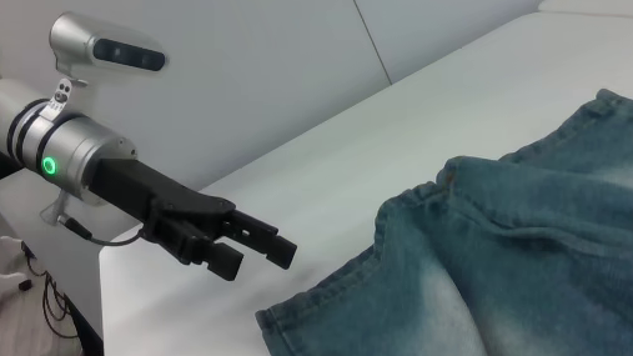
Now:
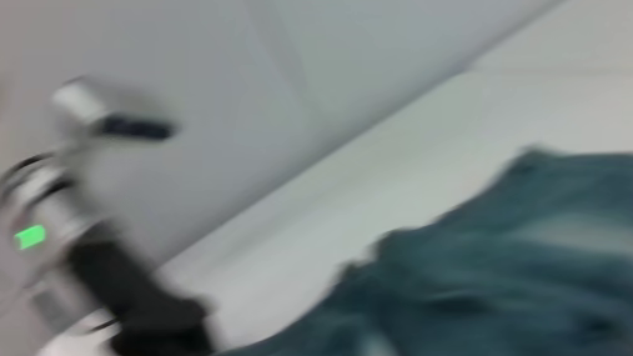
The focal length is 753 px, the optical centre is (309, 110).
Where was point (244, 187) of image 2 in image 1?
[302, 110]
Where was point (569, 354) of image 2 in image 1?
out of view
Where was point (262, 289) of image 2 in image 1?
[320, 210]
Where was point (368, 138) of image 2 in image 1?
[433, 70]
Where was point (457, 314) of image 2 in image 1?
[526, 251]
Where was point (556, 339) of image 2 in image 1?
out of view
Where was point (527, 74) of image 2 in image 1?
[608, 15]
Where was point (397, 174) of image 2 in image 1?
[463, 108]
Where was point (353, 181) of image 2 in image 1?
[416, 112]
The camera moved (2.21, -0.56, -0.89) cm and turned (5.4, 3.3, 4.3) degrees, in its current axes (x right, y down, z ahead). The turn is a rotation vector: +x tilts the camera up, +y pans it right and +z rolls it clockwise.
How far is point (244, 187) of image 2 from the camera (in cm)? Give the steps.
In image 1: (302, 110)
Lens distortion: small
Corrected for the turn = (302, 110) rotated by (-5.4, -3.3, -4.3) degrees = (261, 183)
Shift in x = 261 - 244 = 17 px
Pixels from centre = 261 - 309 = -48 px
Depth = (focal length × move right - pixels from centre × move ahead) / shift = (753 × 2.21 - (-48) × (-0.89)) / 17 = (1664.13 - 42.72) / 17 = 1621.41 / 17 = 95.4 cm
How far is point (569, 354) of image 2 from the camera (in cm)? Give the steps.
In image 1: out of view, so can't triangulate
Depth ≈ 39.5 cm
